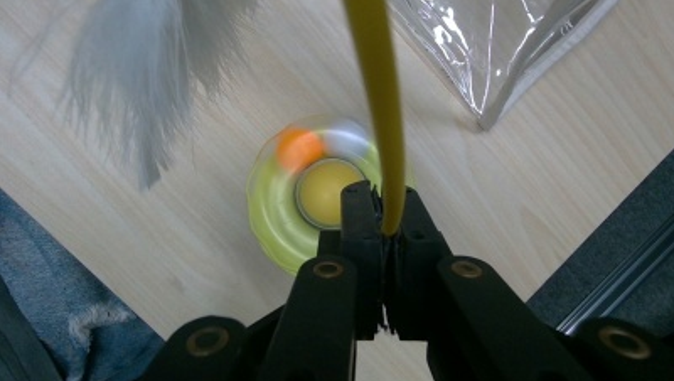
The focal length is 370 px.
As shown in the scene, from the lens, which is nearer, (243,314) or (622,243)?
(243,314)

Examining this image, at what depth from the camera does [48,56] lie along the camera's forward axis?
23.5 centimetres

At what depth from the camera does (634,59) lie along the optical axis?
0.950 feet

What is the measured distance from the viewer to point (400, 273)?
8.1 centimetres

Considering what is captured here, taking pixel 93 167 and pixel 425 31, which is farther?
pixel 425 31

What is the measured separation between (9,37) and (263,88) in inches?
6.24

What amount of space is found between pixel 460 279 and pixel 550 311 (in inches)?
44.55

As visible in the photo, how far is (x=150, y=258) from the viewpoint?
24.9 cm

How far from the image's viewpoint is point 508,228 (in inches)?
11.04

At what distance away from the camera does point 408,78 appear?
265mm

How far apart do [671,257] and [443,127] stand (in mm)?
1193

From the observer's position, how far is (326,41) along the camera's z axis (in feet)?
0.839

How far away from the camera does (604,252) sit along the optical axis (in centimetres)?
101.0

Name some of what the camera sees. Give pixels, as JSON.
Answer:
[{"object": "thin yellow stick", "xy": [378, 95]}]

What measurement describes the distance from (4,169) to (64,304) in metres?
0.096

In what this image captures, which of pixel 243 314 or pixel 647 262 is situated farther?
pixel 647 262

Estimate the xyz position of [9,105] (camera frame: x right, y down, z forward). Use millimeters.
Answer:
(-207, -54, 234)

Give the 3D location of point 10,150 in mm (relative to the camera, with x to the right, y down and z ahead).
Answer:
(-208, -25, 235)
